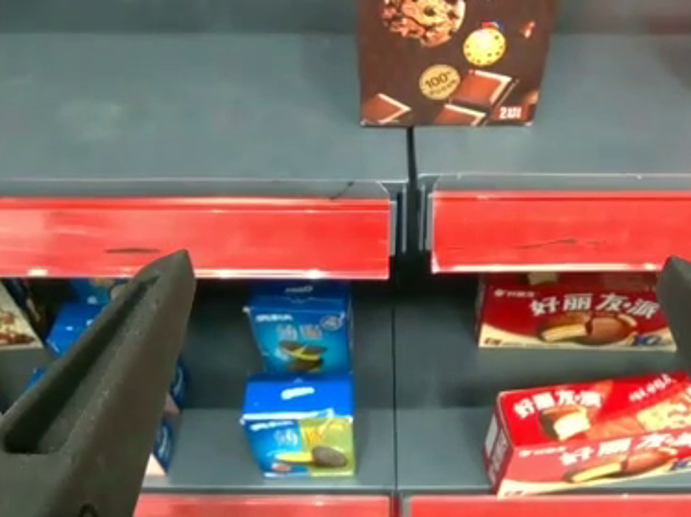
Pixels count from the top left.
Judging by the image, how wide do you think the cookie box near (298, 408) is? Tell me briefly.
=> Around 9.3 cm across.
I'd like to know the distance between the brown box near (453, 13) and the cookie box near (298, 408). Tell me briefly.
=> Roughly 35.2 cm.
